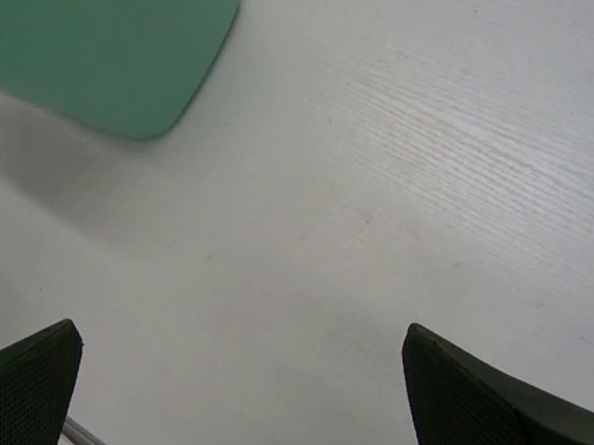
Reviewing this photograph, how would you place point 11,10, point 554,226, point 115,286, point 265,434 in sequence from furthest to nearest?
1. point 115,286
2. point 265,434
3. point 554,226
4. point 11,10

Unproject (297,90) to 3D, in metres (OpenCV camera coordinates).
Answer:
(0.000, -0.109, 0.464)

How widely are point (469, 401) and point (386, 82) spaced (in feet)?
1.235

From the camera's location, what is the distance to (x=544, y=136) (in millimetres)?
416

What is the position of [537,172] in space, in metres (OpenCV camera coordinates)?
(0.177, -0.036, 0.415)

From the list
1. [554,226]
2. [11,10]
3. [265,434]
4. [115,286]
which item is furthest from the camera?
[115,286]

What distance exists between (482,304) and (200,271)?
231 millimetres

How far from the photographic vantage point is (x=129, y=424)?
0.472 m

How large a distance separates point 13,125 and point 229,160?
23.4 cm

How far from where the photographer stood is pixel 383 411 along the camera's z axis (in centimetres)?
42.2

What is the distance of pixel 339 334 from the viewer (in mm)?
436

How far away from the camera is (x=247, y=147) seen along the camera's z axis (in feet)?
1.542

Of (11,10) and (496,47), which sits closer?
(11,10)

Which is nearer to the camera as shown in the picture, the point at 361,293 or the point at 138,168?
the point at 361,293

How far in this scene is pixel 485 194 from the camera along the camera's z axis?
421mm

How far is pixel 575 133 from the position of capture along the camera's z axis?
41.1 centimetres

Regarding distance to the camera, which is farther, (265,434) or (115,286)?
(115,286)

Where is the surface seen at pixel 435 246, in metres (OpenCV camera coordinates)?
(0.106, 0.019, 0.426)

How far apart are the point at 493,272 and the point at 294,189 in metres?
0.168

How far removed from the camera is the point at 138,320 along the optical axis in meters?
0.479

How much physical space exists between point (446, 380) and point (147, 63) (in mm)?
343

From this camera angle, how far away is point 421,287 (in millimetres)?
425

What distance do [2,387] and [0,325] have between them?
1.575 ft
